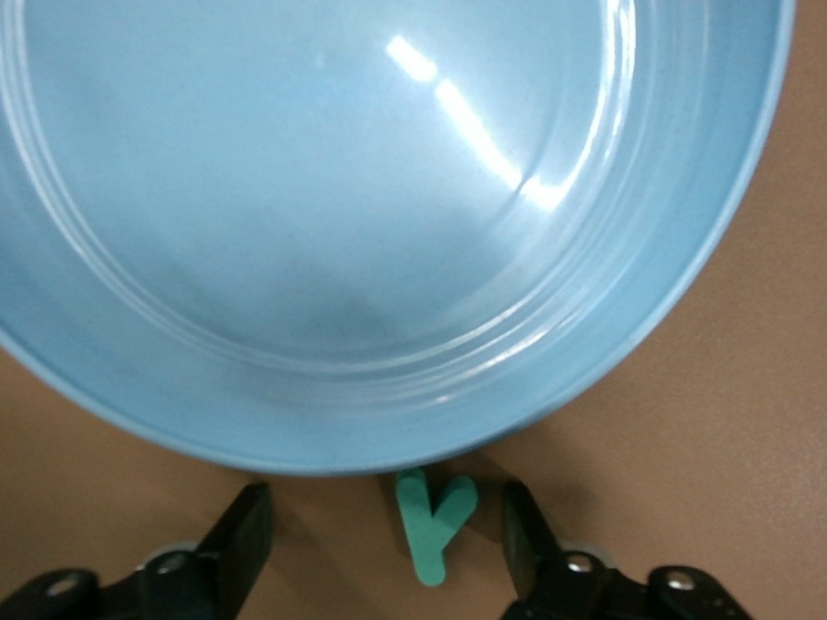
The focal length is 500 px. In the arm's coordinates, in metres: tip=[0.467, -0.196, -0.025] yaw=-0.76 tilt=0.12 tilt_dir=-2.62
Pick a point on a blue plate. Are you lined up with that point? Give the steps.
Blue plate: at (388, 231)
Going straight down, the gripper lands at: (386, 504)
Error right in the image ≈ 0.004 m
Error up in the image ≈ 0.090 m
Image right, in the arm's axes = (cos(yaw), sin(yaw)) = (cos(-0.76), sin(-0.76)) = (0.725, -0.689)
Image up, in the arm's axes = (-sin(yaw), cos(yaw)) = (0.689, 0.725)
Move = error right × image right + error up × image up = 0.004 × (0.725, -0.689) + 0.090 × (0.689, 0.725) = (0.065, 0.062) m
Goal = tip + move = (0.467, -0.196) + (0.065, 0.062) = (0.532, -0.134) m
Length of the move = √(0.065² + 0.062²) = 0.090 m
Lined up (within 0.02 m)? 0.090 ≥ 0.02, so no
